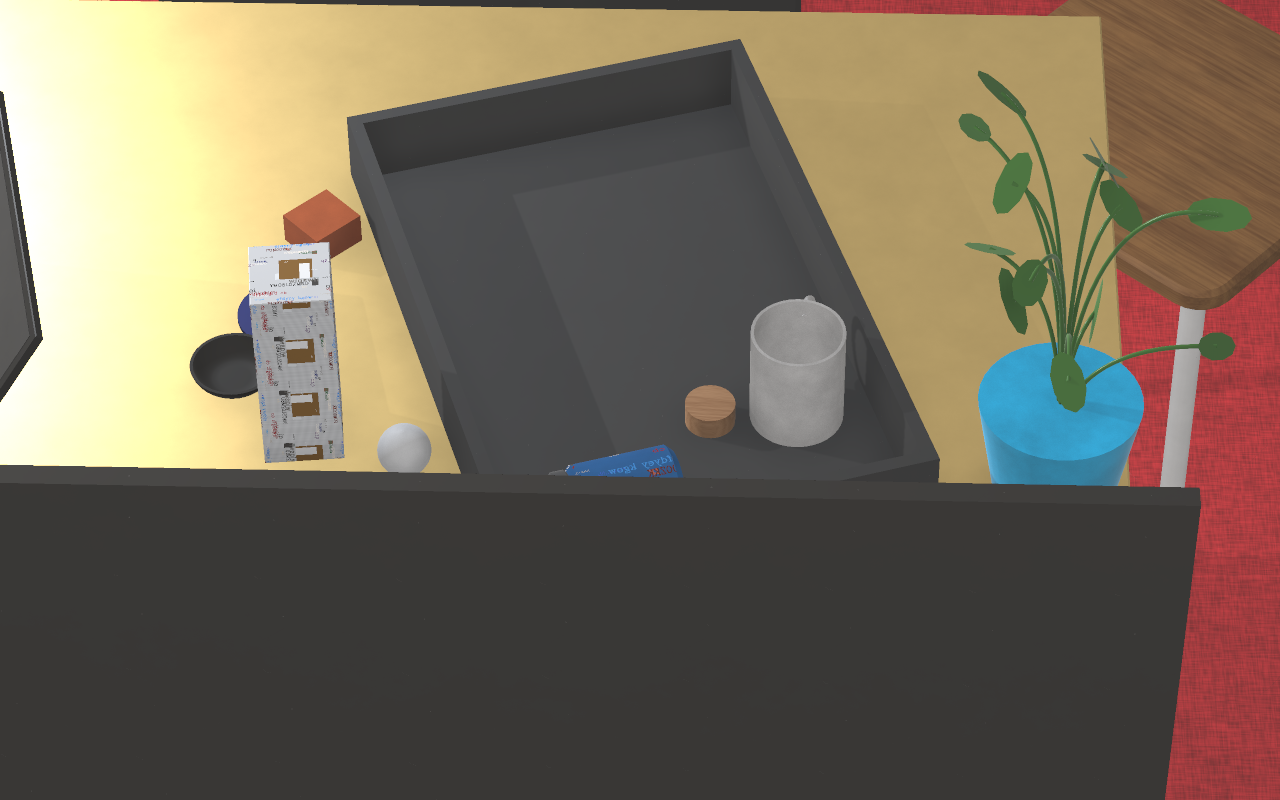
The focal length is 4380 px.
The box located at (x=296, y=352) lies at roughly 393 cm from the camera.
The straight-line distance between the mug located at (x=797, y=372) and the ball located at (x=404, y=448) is 36 cm.
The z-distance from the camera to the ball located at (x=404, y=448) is 398 cm.
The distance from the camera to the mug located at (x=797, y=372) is 397 cm.
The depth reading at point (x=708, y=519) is 349 cm.
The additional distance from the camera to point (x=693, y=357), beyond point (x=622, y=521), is 63 cm.
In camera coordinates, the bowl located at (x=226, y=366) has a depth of 412 cm.
